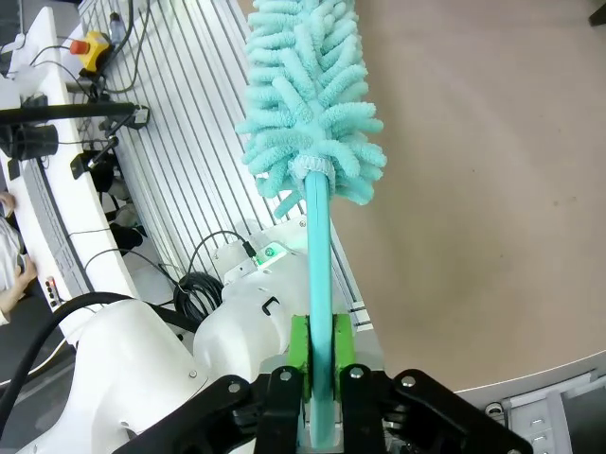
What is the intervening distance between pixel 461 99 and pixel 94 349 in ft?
1.48

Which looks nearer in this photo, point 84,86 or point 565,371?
point 84,86

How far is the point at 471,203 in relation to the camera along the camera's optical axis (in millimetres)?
345

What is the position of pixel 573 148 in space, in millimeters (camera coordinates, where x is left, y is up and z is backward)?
(-295, 94, -278)

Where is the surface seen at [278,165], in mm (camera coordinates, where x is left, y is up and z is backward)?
(9, 30, -144)

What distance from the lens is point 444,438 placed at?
81 mm

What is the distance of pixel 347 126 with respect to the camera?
142 mm

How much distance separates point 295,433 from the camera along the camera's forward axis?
78mm

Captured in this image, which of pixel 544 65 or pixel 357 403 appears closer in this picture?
pixel 357 403

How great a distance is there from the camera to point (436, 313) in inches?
15.52

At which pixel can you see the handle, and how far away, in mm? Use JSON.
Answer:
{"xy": [319, 284], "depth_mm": 132}

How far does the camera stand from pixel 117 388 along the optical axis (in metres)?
0.27

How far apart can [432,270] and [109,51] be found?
821mm

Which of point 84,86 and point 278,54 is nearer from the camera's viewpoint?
point 278,54

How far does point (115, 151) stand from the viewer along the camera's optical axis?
730 millimetres

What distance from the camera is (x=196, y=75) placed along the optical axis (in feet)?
1.94

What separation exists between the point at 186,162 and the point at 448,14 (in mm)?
541

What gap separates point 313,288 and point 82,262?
818 mm
